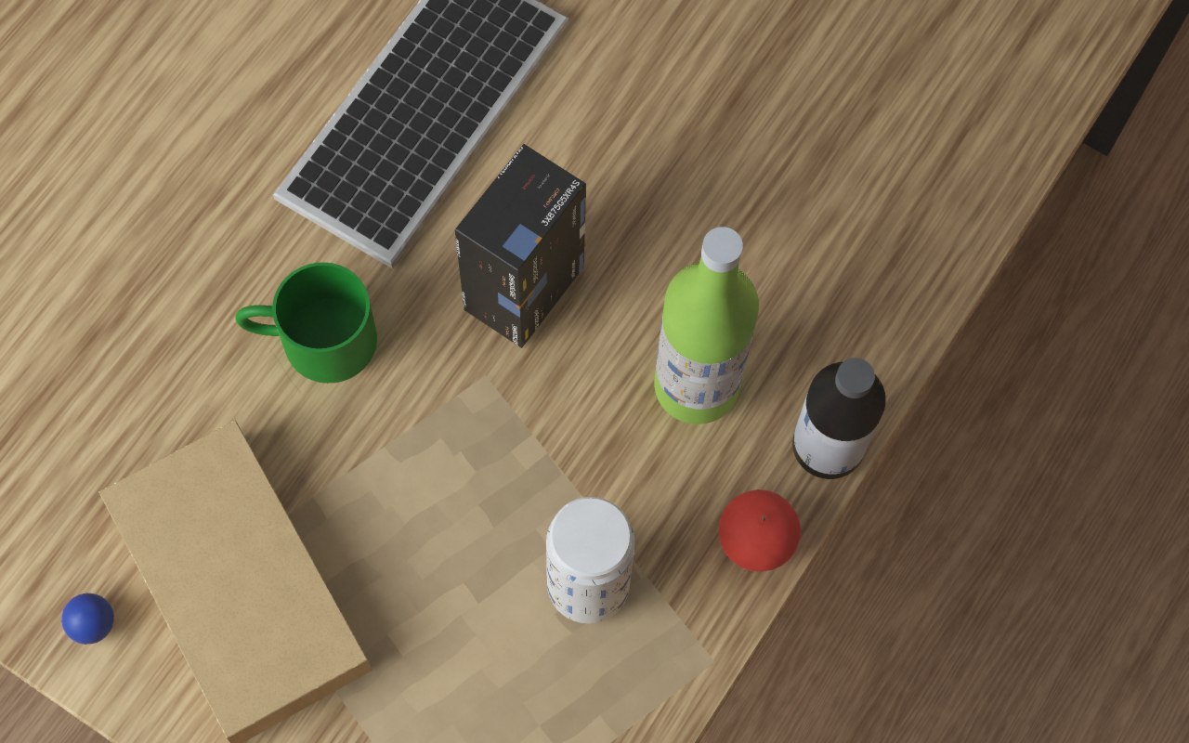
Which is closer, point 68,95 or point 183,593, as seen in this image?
point 183,593

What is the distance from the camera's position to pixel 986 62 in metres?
1.90

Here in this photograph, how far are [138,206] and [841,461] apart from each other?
2.230 ft

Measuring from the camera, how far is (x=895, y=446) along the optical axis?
8.274 feet

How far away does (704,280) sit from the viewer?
1539mm

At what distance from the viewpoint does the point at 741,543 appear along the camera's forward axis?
167.6 centimetres

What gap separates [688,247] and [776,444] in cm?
20.3

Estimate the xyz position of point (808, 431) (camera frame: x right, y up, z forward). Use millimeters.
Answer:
(180, -50, 1683)

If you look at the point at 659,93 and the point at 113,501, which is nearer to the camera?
the point at 113,501

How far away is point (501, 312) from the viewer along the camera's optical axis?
1.75 m

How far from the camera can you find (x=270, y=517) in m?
1.69

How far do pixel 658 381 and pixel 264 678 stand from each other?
0.42m

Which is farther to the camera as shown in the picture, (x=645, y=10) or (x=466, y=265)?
(x=645, y=10)

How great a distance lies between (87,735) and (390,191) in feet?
2.99

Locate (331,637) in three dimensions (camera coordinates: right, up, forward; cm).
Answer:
(-21.7, -22.0, 165.5)

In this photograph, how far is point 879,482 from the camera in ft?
8.22

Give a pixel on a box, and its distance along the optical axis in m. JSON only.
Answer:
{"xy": [235, 583], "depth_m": 1.669}

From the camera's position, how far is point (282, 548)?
1681 mm
